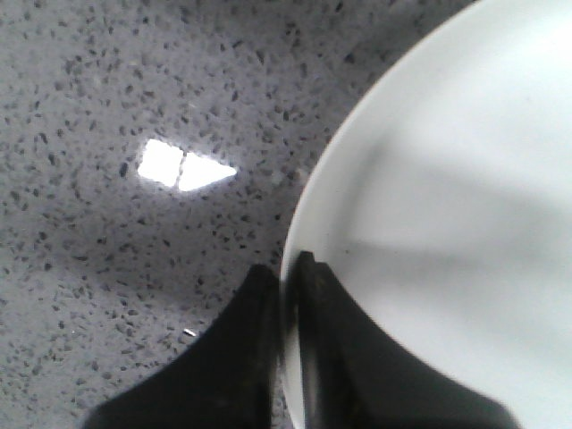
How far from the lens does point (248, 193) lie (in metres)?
0.124

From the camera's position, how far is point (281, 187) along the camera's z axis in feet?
0.406

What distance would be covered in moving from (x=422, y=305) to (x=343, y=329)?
57mm

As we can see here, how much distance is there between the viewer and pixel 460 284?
0.129 metres

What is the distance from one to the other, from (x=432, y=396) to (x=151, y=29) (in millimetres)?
105

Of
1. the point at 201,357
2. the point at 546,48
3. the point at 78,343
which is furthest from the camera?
the point at 78,343

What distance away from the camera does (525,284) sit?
0.129 meters

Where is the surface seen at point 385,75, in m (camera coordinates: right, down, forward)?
(0.026, -0.032, 0.117)

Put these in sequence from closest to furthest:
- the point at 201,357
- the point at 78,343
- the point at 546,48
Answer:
1. the point at 201,357
2. the point at 546,48
3. the point at 78,343

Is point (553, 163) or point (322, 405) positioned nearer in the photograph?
point (322, 405)

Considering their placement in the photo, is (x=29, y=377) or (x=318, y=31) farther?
(x=29, y=377)

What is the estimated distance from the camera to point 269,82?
118 millimetres

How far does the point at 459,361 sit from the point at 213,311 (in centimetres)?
7.6

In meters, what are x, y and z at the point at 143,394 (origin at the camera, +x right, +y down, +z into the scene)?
(-0.020, 0.028, 0.062)

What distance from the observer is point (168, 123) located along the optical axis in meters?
0.120

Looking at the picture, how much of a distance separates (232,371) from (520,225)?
0.314 feet

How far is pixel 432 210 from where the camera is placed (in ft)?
0.411

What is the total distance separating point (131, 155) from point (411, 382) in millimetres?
92

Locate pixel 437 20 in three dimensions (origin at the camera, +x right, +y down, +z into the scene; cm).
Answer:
(3.9, -4.5, 11.4)

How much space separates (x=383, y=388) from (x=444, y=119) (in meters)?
0.079

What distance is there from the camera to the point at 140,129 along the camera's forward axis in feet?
0.396

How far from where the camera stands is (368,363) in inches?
2.79

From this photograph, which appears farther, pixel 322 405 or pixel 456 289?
pixel 456 289
